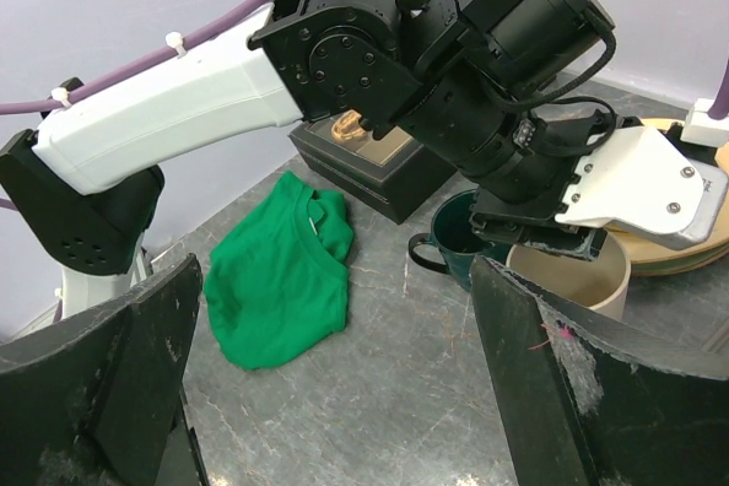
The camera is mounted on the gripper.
The matte beige cup at x=595, y=285 would vanish from the frame earliest under a pan in which direction, right or left?
Answer: left
If I want a cropped picture showing the mug at x=451, y=236 without the matte beige cup at x=595, y=285, should I cut from the left or right side?
Answer: right
